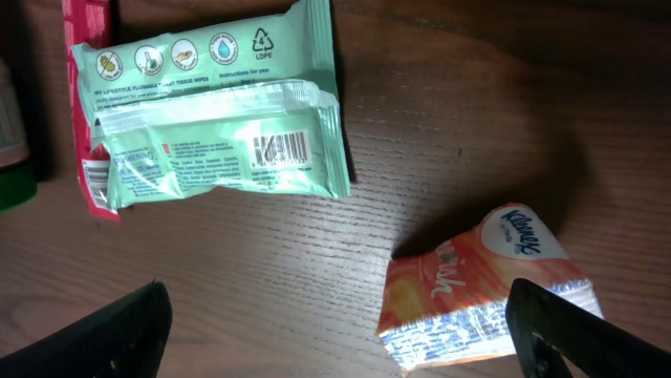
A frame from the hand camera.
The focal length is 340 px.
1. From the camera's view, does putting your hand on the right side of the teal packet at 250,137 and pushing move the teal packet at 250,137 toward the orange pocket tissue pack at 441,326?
no
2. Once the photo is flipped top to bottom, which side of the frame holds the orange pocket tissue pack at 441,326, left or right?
right
